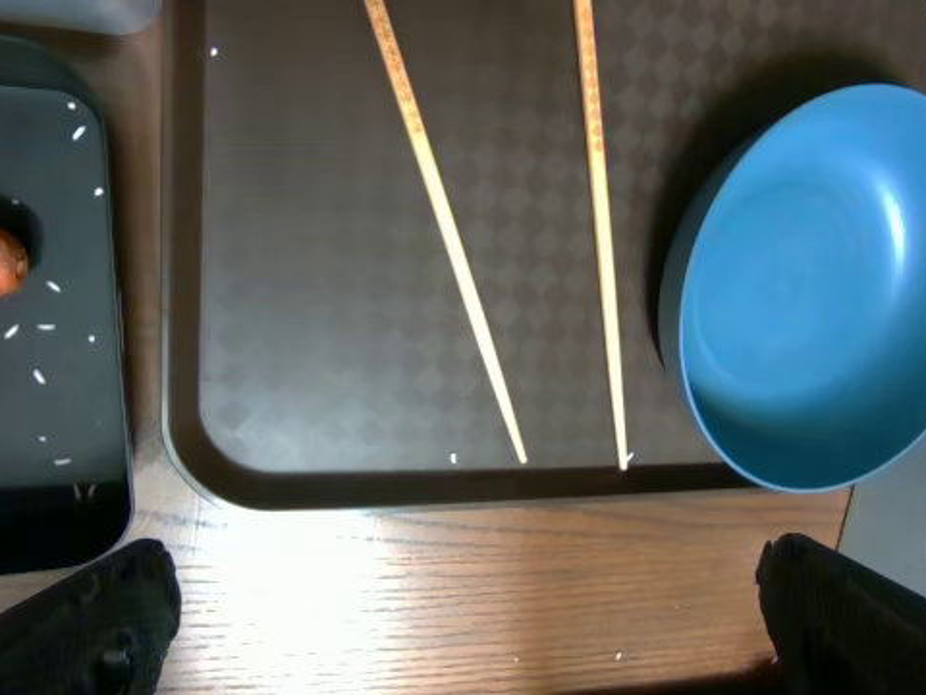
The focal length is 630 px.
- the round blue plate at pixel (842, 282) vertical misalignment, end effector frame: Down: 5.2cm.
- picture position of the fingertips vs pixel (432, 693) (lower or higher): Higher.
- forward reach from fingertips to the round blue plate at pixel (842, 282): 26.9cm.
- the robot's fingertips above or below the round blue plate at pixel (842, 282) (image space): Below.
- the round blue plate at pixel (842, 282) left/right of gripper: Right.
